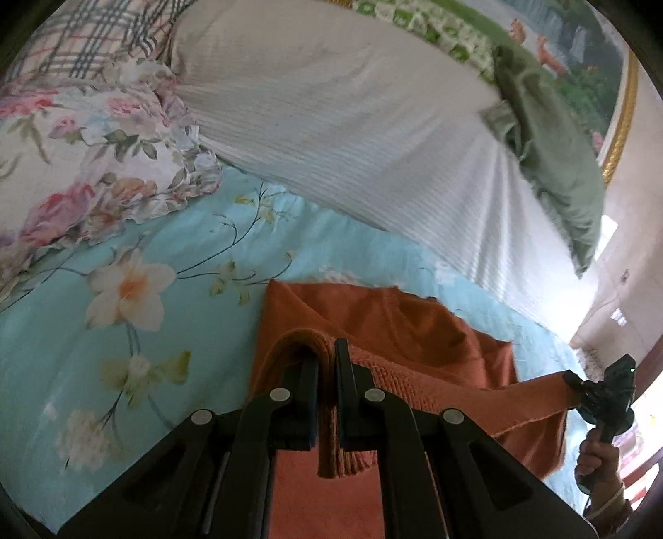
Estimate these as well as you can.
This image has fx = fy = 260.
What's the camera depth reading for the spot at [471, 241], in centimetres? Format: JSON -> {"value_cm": 44.7}
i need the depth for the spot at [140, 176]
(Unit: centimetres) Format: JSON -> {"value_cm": 24.9}
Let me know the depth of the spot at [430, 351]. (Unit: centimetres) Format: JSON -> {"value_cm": 32.0}
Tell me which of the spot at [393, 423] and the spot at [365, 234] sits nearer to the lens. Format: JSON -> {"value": "spot at [393, 423]"}
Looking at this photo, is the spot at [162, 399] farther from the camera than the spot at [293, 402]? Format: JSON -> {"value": true}
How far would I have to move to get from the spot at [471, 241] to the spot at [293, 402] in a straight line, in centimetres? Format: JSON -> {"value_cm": 48.7}
